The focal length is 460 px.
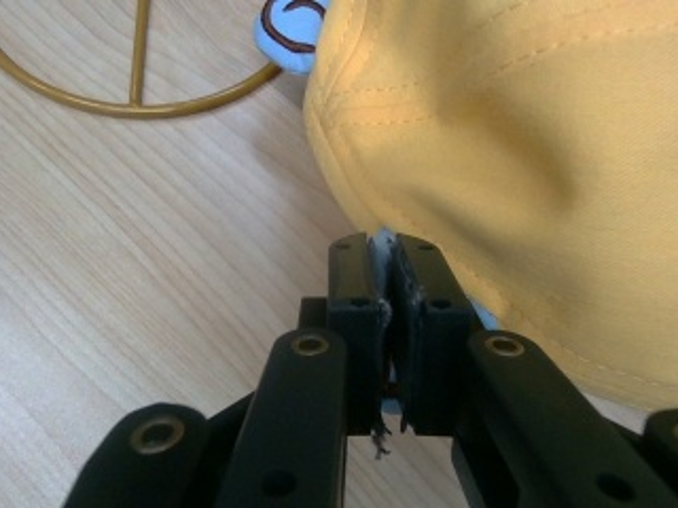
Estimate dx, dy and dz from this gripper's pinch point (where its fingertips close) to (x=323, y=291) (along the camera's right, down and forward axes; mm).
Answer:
(-14, 9, 77)

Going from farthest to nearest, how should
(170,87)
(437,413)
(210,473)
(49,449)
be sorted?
(170,87)
(49,449)
(437,413)
(210,473)

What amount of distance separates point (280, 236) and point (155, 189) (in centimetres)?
5.5

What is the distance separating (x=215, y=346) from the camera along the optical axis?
6.88 inches

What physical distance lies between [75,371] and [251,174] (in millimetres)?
102

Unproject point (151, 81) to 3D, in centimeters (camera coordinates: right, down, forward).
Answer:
(-8.5, -7.8, 20.6)

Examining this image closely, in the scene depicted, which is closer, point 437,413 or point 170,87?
point 437,413

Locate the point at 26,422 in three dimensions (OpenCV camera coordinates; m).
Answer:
(-0.106, 0.057, 0.154)

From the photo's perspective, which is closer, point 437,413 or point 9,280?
point 437,413

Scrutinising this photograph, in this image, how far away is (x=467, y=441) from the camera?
7.7cm

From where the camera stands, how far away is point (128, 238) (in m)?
0.181

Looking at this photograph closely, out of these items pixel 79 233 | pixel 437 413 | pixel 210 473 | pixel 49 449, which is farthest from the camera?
pixel 79 233

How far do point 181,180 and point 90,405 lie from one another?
0.305 ft

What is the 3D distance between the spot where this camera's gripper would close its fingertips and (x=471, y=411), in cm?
4.5

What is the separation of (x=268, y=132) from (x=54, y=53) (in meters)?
0.100

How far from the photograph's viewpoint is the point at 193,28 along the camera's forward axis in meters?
0.219

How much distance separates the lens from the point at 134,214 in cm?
18.5

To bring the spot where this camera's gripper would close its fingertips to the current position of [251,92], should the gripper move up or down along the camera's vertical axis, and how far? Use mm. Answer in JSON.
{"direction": "up", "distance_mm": 82}

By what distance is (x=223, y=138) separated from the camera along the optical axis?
0.203 metres

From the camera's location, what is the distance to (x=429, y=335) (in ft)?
0.255

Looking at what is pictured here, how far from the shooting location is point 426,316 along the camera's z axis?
77 millimetres

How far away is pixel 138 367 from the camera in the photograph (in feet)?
0.548

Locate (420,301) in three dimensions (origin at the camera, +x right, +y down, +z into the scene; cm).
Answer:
(1.4, 0.8, 8.1)

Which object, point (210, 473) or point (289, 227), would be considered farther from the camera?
point (289, 227)

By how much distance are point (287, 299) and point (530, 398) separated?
13.4cm

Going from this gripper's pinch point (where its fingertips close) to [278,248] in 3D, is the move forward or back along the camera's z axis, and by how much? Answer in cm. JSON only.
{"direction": "forward", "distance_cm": 7.9}

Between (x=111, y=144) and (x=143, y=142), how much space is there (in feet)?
0.042
